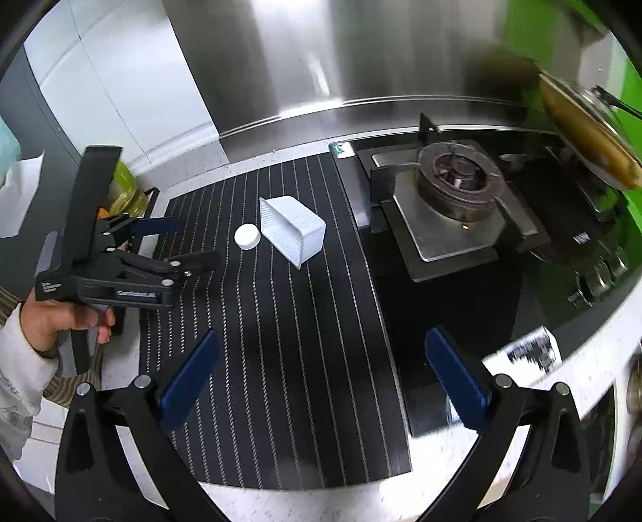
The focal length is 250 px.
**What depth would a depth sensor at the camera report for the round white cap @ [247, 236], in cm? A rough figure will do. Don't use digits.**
twenty-nine centimetres

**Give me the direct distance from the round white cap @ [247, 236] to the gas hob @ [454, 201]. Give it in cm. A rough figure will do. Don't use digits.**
twenty-five centimetres

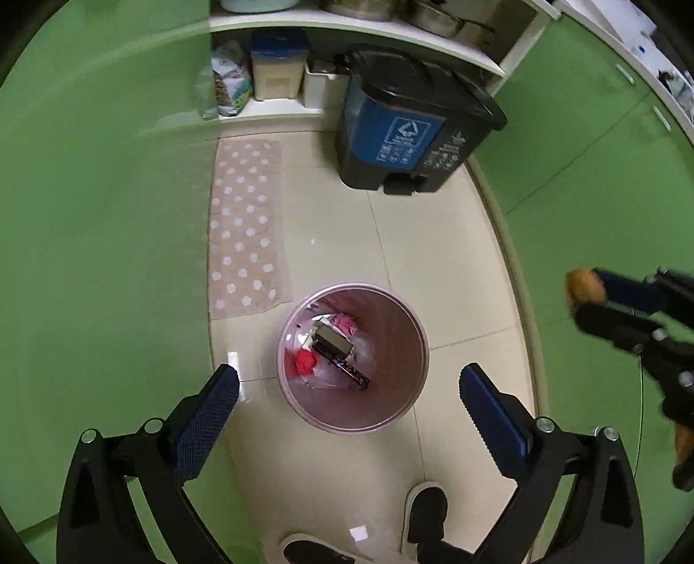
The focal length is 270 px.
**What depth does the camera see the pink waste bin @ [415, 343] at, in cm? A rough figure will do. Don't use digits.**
thirty-nine centimetres

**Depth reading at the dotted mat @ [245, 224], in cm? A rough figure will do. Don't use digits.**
sixty-nine centimetres

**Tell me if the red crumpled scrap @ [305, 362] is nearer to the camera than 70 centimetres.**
yes

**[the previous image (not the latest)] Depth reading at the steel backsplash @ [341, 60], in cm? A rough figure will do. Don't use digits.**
twenty-nine centimetres

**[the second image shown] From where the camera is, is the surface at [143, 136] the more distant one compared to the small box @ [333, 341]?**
no

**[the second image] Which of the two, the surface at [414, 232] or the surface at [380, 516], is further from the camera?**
the surface at [414, 232]

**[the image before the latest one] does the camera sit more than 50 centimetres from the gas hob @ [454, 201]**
no

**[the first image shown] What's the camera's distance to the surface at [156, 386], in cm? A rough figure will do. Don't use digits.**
six centimetres

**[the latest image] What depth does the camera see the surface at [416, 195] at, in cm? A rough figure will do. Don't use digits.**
eighty-five centimetres

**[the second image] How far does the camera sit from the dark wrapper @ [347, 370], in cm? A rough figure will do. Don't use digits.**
fifty-one centimetres

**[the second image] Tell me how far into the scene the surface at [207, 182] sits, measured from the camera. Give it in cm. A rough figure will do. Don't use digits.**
fifty-nine centimetres

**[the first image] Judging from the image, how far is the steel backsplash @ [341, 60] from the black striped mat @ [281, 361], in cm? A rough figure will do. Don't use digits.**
forty-two centimetres

